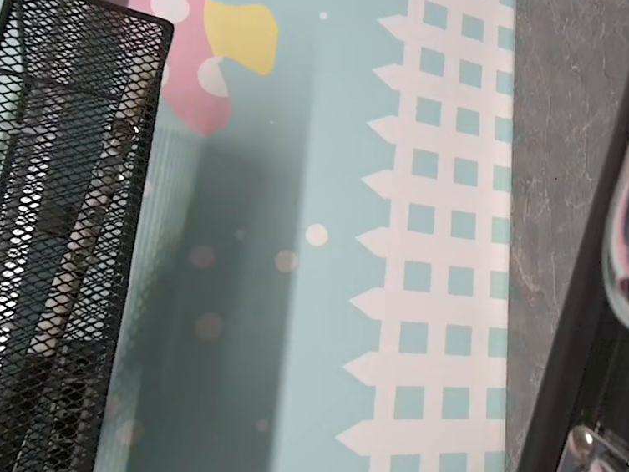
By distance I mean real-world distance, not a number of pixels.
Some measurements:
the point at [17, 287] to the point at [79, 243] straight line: 35 mm
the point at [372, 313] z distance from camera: 589 mm
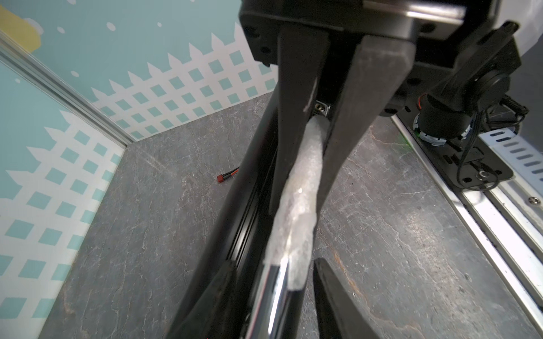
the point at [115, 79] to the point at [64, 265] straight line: 439 mm
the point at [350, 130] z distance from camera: 82 mm
